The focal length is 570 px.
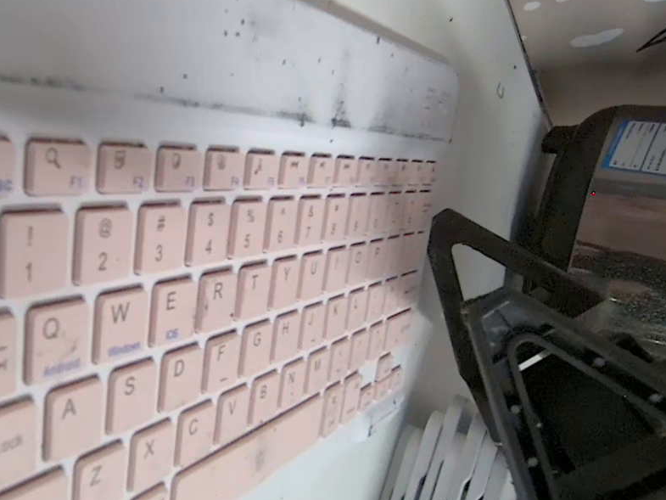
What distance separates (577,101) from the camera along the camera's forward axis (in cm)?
56.2

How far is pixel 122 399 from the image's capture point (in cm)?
12.1

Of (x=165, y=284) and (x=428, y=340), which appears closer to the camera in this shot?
(x=165, y=284)

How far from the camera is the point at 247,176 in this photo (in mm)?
150

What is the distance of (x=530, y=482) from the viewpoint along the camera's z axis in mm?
206

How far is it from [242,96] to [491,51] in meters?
0.224

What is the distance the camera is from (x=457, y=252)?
1.093 feet

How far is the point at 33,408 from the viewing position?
0.323 feet

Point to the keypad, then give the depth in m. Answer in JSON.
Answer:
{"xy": [170, 311], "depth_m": 0.132}

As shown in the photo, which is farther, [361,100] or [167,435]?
[361,100]

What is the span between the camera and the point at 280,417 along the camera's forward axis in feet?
0.643

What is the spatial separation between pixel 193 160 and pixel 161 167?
0.036ft

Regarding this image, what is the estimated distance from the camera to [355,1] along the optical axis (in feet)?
0.621

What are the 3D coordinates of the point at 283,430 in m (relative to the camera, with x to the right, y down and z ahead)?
(-0.018, 0.058, 0.198)

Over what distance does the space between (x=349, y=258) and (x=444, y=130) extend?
9.5 centimetres

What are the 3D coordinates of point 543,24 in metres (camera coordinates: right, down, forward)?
(0.128, -0.140, 0.448)

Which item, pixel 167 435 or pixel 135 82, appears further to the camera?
pixel 167 435

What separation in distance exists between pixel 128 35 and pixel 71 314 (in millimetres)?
53
